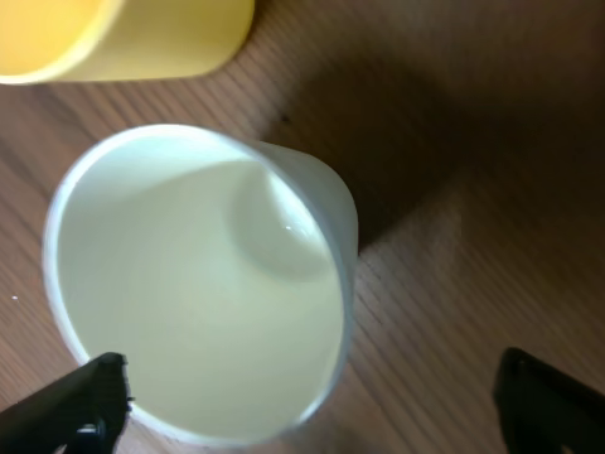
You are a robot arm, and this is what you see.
I need the depth offset of the surface at (x=221, y=288) relative to the surface at (x=173, y=431), please. A rough figure will do. Don't use digits.
five centimetres
How far away from the viewer does the surface at (x=9, y=365) sit? A rough figure will do. Don't use digits.
twenty-four centimetres
What's the distance from my viewpoint to the surface at (x=235, y=48)? A rough figure will do. Don't use digits.
sixteen centimetres
Estimate how far from the lens the surface at (x=201, y=87) is. A rough figure will do. Don't use digits.
seventeen centimetres
What's the depth of the surface at (x=199, y=64) in this frame? A rough figure will do. Don't use digits.
fifteen centimetres
